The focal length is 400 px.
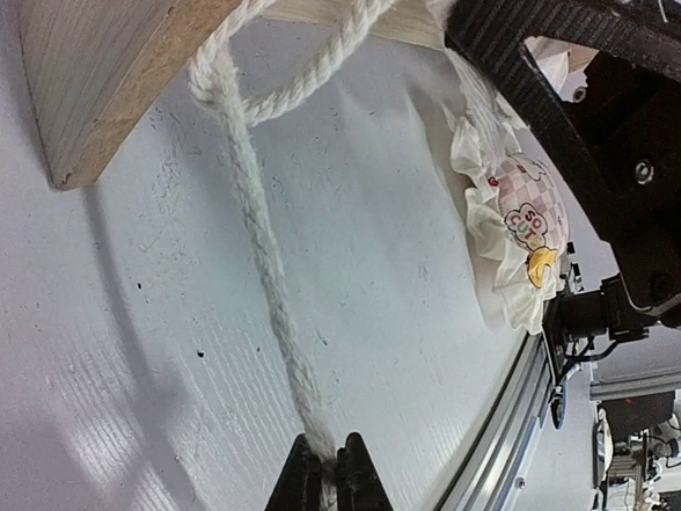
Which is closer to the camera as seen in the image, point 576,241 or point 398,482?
point 398,482

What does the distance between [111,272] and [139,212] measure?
0.080ft

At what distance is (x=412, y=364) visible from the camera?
0.230 m

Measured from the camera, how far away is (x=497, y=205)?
1.071ft

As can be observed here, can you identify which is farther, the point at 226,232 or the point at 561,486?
the point at 561,486

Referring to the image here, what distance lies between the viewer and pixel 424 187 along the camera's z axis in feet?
0.949

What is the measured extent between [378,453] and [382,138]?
19.7cm

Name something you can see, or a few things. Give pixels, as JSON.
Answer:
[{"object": "cord", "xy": [256, 225]}]

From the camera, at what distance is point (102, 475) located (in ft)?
0.317

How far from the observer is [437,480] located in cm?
22.5

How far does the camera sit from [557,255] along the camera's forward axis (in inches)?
13.48

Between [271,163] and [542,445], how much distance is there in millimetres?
403

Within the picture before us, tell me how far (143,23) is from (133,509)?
139mm

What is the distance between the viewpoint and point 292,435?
15.6 cm

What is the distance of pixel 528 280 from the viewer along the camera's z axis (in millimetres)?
320

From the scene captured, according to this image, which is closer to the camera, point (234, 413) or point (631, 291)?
point (631, 291)

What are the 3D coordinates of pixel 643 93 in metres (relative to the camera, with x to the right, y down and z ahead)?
(0.086, -0.045, 0.083)

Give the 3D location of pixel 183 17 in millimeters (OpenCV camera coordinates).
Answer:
(-30, -46, 63)
